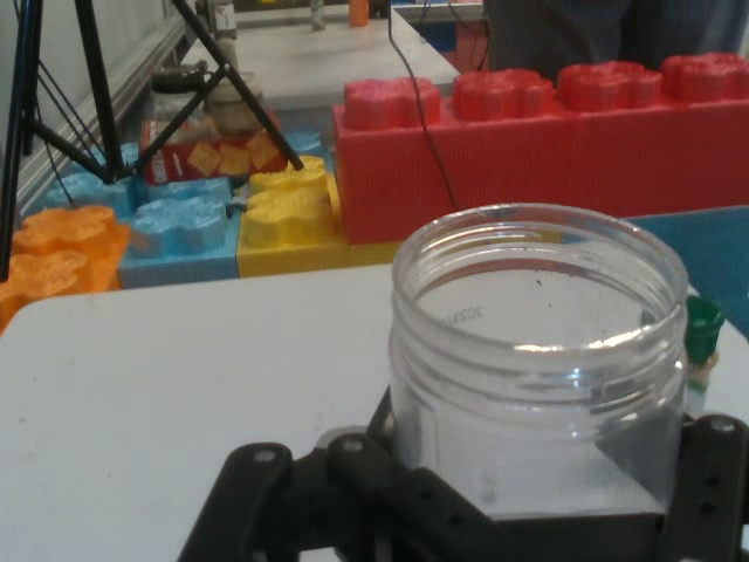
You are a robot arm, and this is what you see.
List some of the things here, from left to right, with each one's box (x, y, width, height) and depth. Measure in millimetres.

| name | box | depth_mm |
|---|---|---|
| black tripod | [0, 0, 303, 282] | 795 |
| orange toy block | [0, 206, 130, 125] | 882 |
| blue toy block | [43, 172, 90, 48] | 1017 |
| blue toy block | [118, 196, 122, 92] | 905 |
| red snack box | [140, 121, 147, 64] | 1032 |
| blue toy block | [149, 178, 83, 23] | 1035 |
| yellow toy block | [238, 157, 110, 119] | 921 |
| blue toy block | [286, 131, 48, 41] | 1197 |
| red toy block | [335, 54, 414, 191] | 910 |
| blue toy block | [631, 206, 118, 130] | 998 |

